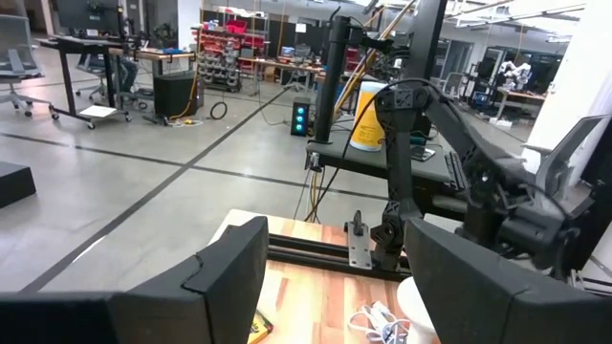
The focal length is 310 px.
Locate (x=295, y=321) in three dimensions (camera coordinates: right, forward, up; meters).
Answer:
(-0.024, 0.549, -0.261)

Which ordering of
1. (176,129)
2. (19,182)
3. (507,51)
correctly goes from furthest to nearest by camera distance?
(507,51), (176,129), (19,182)

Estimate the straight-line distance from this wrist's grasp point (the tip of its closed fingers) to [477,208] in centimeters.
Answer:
45.1

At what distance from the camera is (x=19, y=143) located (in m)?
2.950

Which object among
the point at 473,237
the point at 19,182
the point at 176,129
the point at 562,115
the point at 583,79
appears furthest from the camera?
the point at 176,129

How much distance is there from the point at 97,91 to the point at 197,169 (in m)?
2.101

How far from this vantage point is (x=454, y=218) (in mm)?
935

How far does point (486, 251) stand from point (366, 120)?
94.6cm

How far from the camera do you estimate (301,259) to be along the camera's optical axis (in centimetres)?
68.9

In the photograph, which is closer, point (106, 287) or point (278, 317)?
point (278, 317)

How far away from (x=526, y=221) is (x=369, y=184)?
8.717 ft

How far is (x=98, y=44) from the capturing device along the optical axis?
10.932ft

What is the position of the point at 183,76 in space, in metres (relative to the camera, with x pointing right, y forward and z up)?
(-1.699, 4.173, 1.327)

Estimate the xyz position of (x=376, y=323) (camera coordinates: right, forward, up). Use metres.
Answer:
(0.119, 0.543, -0.262)

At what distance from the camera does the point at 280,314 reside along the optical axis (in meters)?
0.558

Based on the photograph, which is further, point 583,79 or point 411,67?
point 583,79

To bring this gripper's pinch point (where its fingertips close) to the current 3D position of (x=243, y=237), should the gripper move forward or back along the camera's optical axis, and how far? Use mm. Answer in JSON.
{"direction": "back", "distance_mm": 22}

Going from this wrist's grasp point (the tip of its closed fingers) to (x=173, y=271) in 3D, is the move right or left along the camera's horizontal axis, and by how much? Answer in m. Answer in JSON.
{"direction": "left", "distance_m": 0.040}

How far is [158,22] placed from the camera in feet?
15.074

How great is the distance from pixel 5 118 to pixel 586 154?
656.0cm

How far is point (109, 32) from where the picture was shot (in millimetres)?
3412

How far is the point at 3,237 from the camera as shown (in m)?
1.813

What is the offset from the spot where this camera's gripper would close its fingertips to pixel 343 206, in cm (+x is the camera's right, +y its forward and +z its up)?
(28.5, 250.4, -25.0)

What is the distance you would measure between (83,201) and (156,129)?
1.776 metres

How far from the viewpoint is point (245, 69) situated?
218.21 inches

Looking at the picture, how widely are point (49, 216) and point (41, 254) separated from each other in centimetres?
42.4
